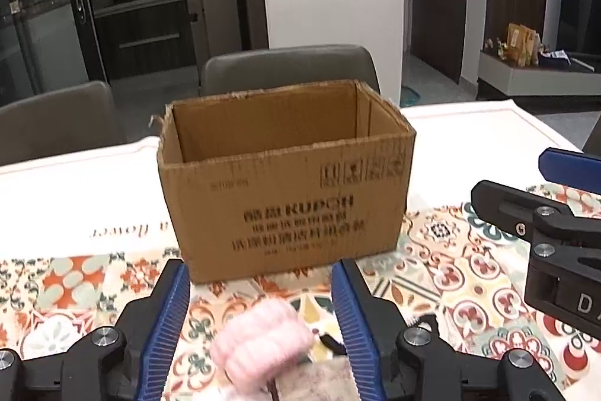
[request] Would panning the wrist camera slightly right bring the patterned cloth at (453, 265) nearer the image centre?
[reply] yes
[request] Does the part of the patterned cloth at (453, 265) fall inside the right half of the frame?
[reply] yes
